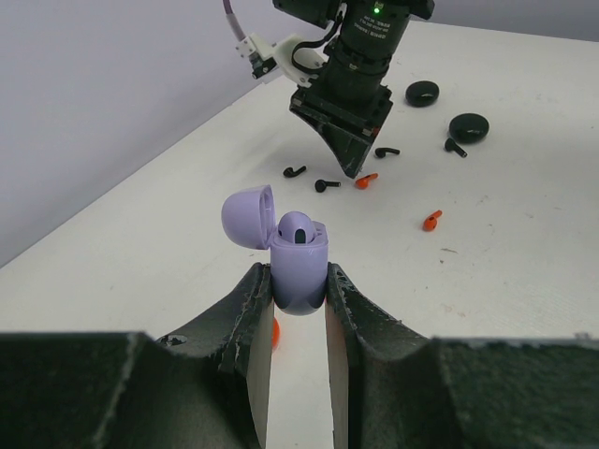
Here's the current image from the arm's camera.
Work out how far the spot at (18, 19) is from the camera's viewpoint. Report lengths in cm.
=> 42.9
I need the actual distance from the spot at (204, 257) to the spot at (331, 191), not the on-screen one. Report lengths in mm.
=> 179
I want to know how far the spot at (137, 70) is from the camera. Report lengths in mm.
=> 548
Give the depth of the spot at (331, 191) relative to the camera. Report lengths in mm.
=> 472
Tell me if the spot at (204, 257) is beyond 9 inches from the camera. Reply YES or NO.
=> YES.
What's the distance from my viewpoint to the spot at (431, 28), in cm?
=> 71.2
